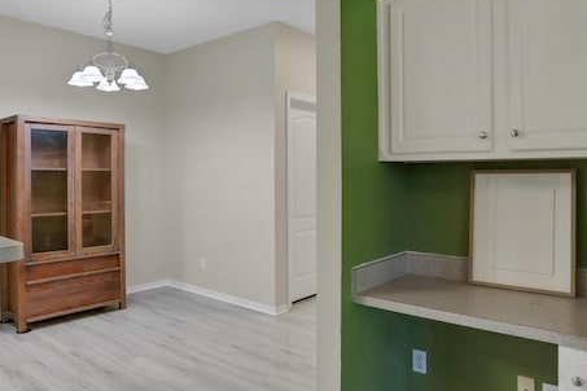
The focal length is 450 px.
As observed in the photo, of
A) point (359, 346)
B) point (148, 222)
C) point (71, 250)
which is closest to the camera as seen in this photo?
point (359, 346)

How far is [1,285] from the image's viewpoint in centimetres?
396

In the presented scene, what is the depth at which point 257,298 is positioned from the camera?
4.42 metres

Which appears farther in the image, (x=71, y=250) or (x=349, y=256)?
(x=71, y=250)

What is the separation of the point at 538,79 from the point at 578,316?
858mm

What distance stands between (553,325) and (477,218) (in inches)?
24.7

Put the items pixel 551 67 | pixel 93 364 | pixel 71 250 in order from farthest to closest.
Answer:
pixel 71 250 > pixel 93 364 > pixel 551 67

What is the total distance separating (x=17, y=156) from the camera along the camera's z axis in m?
3.64

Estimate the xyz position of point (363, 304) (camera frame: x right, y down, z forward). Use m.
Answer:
(0.29, 0.46, 1.94)

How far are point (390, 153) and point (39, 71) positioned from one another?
3.66m

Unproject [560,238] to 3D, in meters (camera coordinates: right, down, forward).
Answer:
(1.08, 0.17, 1.91)

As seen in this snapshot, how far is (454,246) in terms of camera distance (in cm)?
221

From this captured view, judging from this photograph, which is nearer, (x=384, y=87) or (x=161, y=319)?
(x=384, y=87)

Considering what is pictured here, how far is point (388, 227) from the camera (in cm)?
219

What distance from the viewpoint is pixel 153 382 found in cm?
288

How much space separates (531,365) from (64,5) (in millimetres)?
4071

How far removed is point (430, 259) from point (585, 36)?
3.76ft

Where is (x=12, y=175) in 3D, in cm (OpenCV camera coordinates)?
(-243, -17, 377)

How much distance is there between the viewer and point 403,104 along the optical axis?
1998 millimetres

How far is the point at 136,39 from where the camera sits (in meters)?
4.62

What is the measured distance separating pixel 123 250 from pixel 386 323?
3.05m

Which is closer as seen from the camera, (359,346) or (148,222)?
(359,346)

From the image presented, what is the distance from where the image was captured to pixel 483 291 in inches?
77.9
